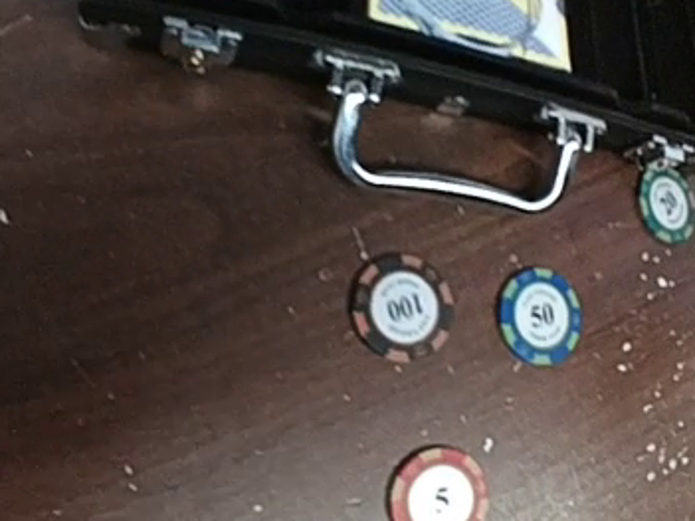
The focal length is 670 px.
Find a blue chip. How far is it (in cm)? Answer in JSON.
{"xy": [541, 312], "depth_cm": 26.9}
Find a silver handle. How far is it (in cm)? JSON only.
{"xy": [353, 94], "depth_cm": 23.3}
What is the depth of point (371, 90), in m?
0.233
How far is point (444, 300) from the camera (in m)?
0.253
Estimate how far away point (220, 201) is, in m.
0.229
